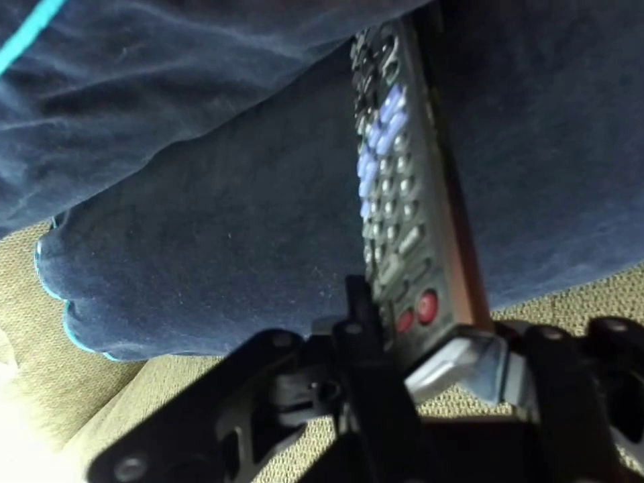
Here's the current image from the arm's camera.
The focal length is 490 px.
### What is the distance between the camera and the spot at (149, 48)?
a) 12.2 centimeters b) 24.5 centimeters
a

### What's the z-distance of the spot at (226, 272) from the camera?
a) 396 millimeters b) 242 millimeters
b

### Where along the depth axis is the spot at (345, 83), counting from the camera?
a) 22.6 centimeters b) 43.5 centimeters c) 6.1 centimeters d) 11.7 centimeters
a

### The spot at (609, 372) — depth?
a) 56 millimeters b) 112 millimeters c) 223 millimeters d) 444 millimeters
b

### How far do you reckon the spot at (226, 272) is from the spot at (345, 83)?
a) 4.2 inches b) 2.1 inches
a

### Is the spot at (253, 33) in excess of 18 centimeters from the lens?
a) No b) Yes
a

